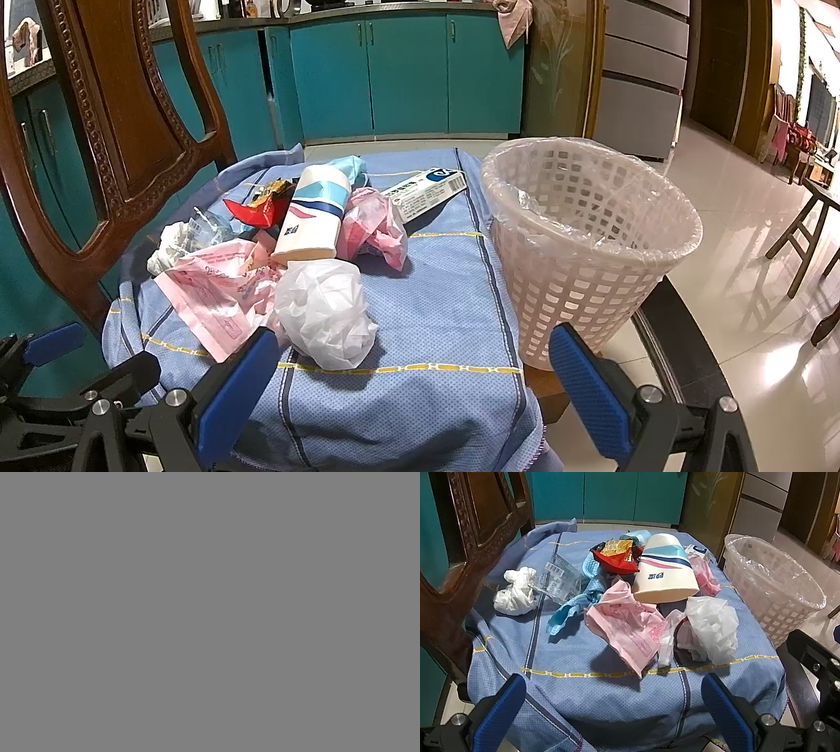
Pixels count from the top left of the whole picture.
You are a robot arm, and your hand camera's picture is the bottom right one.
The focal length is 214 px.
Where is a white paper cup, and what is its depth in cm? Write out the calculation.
Pixel: (664, 573)
Edge pixels: (635, 579), (689, 560)
Size in the image = √((689 − 635)² + (579 − 560)²) = 57 px
True size ≈ 7.4 cm
Distance from the camera = focal length × true size ÷ size in the image = 214 × 7.4 ÷ 57 = 27.8 cm
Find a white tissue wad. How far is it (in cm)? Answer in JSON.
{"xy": [517, 595], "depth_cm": 24.5}
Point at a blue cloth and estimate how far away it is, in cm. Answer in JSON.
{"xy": [607, 690], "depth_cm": 19.9}
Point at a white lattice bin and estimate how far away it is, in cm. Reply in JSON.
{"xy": [774, 592], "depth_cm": 28.0}
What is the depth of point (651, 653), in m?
0.206
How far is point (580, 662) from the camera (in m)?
0.221
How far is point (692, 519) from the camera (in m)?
1.488
